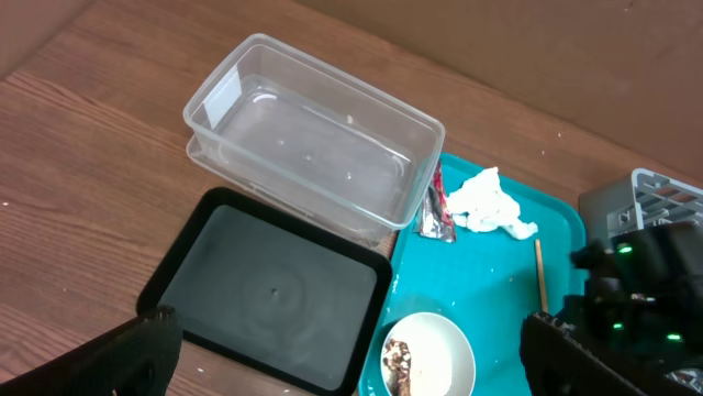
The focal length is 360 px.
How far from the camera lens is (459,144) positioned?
2.091ft

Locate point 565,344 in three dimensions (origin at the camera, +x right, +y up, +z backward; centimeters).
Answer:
(4.7, -3.2, -7.7)

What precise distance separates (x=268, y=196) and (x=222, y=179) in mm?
71

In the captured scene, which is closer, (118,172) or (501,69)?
(118,172)

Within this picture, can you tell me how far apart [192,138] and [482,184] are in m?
0.462

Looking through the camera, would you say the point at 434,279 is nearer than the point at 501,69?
Yes

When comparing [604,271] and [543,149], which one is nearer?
[604,271]

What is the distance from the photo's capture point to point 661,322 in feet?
1.088

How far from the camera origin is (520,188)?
1.995 ft

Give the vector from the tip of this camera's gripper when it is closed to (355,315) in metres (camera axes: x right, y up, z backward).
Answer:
(0.005, -0.121, -0.382)

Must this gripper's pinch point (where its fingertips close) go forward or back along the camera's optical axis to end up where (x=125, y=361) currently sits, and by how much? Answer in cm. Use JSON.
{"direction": "back", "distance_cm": 2.2}

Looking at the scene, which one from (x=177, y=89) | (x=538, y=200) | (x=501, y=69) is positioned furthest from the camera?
(x=501, y=69)

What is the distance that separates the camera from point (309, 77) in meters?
0.536

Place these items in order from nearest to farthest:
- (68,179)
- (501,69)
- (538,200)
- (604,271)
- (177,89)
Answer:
(604,271) < (68,179) < (177,89) < (538,200) < (501,69)

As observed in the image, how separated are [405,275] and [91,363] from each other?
47.4 centimetres

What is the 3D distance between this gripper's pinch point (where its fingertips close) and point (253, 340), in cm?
39.1

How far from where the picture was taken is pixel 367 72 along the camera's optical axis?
0.661m

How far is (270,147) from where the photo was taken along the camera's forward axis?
55.1cm

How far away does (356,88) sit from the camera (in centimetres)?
51.7

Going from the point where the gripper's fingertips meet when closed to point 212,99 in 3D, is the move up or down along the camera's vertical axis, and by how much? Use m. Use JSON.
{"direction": "up", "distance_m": 0.166}

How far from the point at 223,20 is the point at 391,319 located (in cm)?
58.5

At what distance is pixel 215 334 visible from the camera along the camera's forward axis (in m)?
0.434

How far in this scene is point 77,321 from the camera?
40.9 cm

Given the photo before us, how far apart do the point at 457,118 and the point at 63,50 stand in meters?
0.660

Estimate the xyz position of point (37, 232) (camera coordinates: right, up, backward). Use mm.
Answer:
(-391, -42, -439)

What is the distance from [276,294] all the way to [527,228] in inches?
15.86

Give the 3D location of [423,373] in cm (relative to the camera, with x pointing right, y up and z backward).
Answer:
(9.0, -22.0, -44.8)
